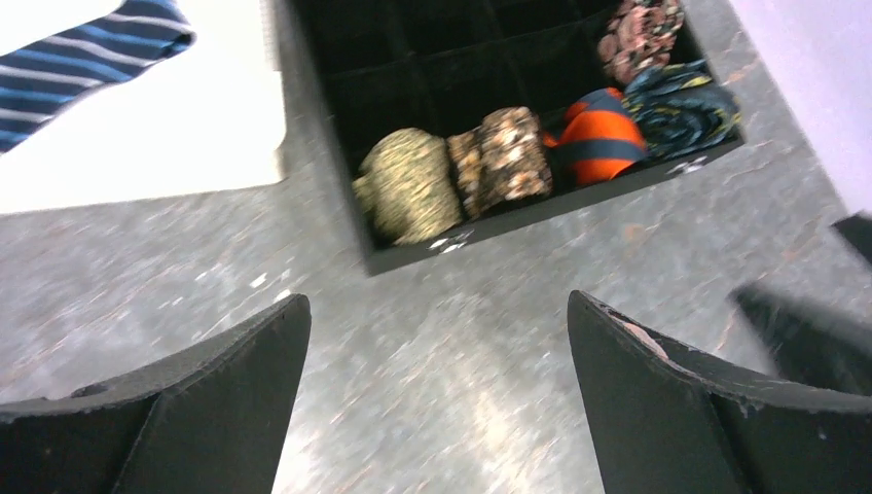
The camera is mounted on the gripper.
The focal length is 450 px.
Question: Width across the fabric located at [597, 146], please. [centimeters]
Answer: 6.7

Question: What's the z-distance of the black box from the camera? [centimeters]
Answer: 37.7

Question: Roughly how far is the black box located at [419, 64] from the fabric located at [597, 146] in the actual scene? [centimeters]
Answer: 16.5

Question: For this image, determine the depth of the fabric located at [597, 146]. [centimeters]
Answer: 36.3

